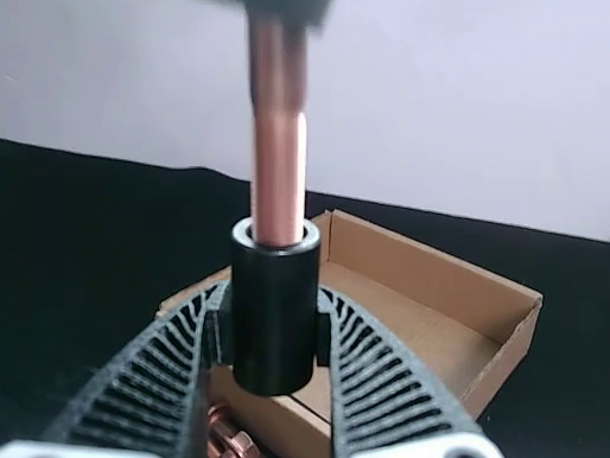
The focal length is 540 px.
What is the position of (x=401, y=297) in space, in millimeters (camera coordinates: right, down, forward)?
(67, 47, 379)

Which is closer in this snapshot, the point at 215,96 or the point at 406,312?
the point at 406,312

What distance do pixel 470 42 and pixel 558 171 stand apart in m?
0.12

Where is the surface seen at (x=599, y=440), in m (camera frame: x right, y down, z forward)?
(0.146, 0.105, 0.277)

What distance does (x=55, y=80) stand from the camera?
57.7cm

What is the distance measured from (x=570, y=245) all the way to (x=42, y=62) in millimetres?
549

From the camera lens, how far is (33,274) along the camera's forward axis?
0.43 metres

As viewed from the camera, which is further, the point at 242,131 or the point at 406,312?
the point at 242,131

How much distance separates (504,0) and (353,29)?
0.380 feet

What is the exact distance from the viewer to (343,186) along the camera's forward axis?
51.3 centimetres

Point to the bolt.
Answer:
[278,131]

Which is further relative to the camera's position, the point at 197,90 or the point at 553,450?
the point at 197,90

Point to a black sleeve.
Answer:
[272,306]

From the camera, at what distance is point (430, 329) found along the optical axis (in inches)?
13.81

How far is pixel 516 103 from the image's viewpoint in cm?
41.7

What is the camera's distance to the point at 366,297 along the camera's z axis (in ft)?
1.23

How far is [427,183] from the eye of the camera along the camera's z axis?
1.558 feet

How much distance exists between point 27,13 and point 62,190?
7.34 inches

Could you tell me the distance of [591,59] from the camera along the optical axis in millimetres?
386
